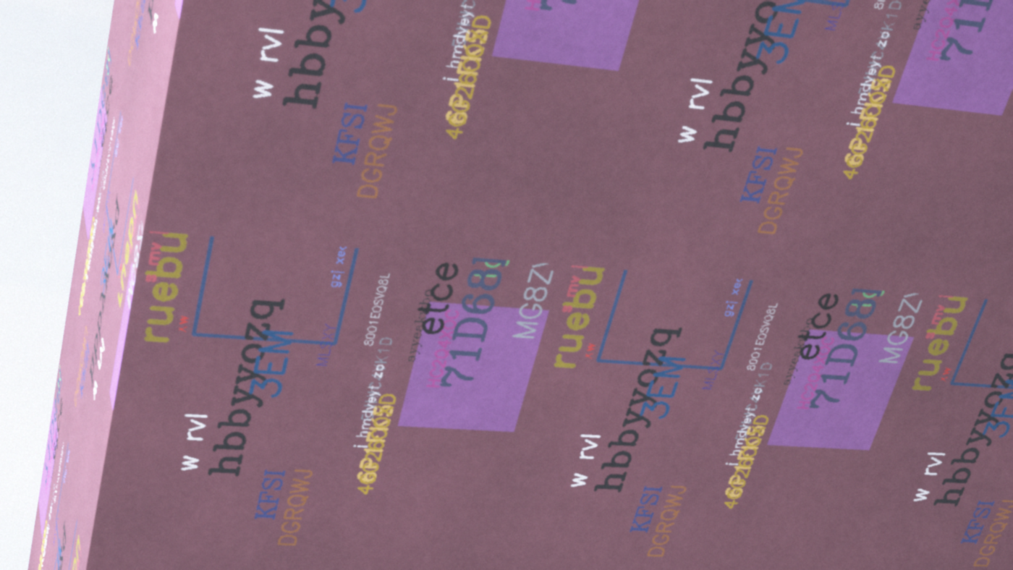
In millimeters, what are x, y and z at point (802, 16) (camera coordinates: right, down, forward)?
(42, -38, 283)

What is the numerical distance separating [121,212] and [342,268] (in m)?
0.04

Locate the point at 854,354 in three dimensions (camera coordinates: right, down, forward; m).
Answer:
(0.055, 0.011, 0.319)

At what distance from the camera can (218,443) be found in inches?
11.71

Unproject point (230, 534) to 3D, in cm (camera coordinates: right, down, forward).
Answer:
(-4.2, 3.8, 30.7)

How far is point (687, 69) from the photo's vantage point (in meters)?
0.28

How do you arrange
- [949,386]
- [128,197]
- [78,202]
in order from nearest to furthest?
[128,197] < [949,386] < [78,202]

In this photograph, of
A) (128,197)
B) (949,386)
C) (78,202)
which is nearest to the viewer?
(128,197)

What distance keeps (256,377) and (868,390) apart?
10.0 centimetres

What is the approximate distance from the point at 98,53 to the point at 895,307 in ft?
1.27

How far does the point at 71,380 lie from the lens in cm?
33.6

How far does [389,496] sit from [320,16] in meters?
0.08

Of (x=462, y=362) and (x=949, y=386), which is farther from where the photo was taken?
(x=949, y=386)

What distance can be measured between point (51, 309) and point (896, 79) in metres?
0.28

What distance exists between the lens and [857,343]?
1.042ft

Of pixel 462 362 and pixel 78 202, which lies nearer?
pixel 462 362

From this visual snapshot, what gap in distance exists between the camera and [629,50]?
27.9 cm

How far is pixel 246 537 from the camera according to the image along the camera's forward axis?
1.011 feet

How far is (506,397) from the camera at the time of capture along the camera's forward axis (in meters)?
0.31

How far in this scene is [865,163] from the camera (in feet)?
0.98

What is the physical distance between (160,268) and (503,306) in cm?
5.1

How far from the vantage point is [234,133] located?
0.27 m
